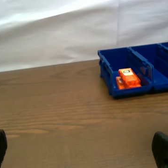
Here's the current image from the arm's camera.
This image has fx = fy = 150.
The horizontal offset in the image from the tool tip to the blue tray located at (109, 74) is 2.6 inches to the right.
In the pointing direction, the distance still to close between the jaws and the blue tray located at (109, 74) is 11.5 inches.
